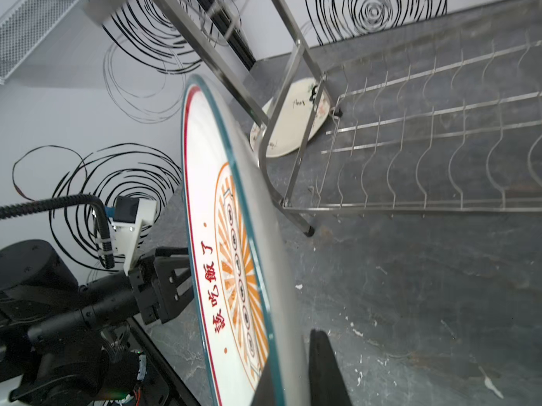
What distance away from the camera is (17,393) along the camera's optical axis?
0.34 metres

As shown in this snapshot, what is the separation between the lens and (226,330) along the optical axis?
7.64 inches

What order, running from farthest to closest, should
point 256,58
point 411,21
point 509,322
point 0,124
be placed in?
point 256,58
point 0,124
point 411,21
point 509,322

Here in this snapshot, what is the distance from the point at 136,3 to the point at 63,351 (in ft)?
2.29

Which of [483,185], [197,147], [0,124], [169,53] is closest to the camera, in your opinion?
[197,147]

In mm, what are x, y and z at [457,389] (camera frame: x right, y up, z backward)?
(170, -158, -221)

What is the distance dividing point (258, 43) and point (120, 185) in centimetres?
56.2

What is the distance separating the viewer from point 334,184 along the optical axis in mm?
411

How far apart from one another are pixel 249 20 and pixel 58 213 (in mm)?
677

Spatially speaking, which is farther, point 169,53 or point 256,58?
point 256,58

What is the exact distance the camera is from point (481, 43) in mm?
365

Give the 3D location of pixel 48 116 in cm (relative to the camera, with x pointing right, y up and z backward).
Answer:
(-46.0, 17.1, -59.2)

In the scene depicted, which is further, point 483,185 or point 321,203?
point 321,203

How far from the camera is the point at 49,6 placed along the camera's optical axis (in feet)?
1.70

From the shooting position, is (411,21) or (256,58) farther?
(256,58)

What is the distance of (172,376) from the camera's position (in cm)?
42.9

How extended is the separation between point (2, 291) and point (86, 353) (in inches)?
6.47

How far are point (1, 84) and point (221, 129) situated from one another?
0.69 meters

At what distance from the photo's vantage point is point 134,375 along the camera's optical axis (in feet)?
1.46

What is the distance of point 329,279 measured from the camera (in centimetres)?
34.5

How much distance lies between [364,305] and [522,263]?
163 mm

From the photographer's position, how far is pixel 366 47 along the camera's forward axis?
0.53m

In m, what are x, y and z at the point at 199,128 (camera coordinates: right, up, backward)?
(-0.044, 0.044, -0.169)
